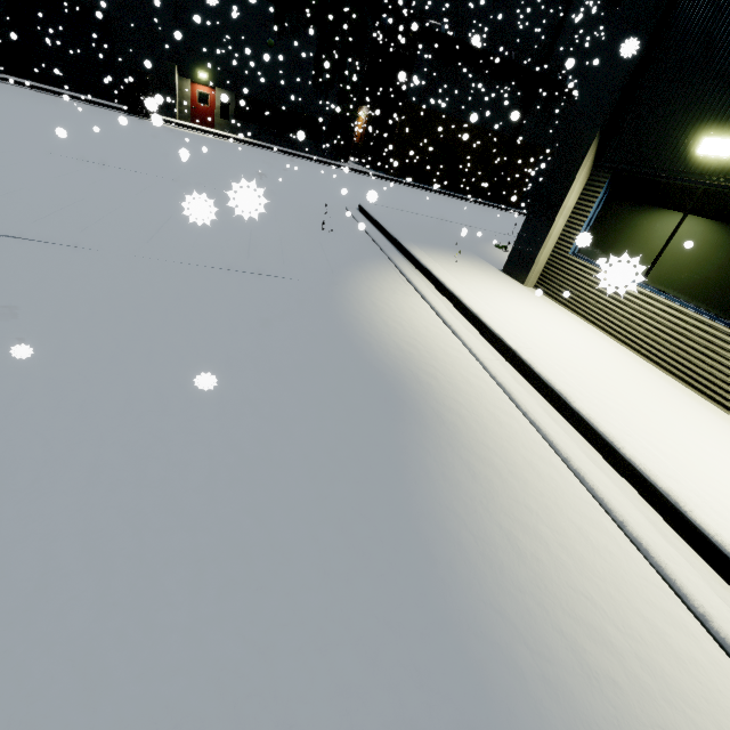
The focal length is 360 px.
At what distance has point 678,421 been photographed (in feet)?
13.1

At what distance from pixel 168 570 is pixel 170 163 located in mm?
13134

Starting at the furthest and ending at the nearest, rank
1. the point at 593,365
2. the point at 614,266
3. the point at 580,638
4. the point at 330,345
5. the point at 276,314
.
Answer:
the point at 593,365 > the point at 276,314 > the point at 330,345 > the point at 580,638 > the point at 614,266

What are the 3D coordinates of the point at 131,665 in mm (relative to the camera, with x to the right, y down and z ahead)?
(-945, 1218, 1479)

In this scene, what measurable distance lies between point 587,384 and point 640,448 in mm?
1131

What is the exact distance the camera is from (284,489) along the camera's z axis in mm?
2354

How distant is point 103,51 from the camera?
2216 centimetres

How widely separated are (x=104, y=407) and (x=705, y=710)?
3.92 metres

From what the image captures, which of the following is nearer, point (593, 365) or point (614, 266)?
point (614, 266)

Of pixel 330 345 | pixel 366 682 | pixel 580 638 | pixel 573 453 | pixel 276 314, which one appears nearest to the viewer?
pixel 366 682

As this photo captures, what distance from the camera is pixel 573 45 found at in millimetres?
27406

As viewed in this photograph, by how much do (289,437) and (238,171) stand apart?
544 inches

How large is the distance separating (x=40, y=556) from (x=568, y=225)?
8.45m

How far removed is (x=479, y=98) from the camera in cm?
2800

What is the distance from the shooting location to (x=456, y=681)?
1698 millimetres

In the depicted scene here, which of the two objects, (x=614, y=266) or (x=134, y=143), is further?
(x=134, y=143)

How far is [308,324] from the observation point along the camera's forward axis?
439 centimetres

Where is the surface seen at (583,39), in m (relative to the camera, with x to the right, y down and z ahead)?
(16.36, -24.40, 27.34)

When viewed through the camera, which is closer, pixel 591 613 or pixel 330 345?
pixel 591 613

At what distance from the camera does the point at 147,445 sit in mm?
2393

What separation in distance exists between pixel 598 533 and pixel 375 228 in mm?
9121

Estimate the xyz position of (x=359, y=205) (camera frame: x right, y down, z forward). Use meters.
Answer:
(-0.17, -5.27, 12.09)

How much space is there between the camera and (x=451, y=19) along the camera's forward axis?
25000 millimetres
